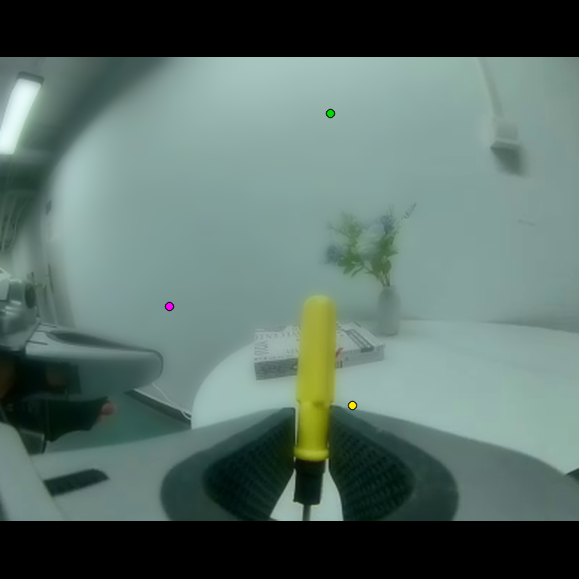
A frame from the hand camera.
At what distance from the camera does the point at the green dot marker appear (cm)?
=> 61.1 centimetres.
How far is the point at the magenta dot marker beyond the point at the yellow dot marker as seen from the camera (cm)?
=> 75.1 centimetres.
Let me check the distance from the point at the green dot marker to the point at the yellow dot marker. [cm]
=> 81.7 centimetres.
